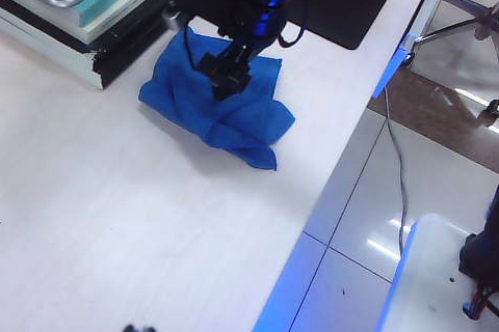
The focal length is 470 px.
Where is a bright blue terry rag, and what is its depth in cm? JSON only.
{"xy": [244, 122], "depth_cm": 59.2}
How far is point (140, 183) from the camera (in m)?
0.577
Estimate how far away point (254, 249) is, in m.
0.544
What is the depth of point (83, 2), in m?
0.613
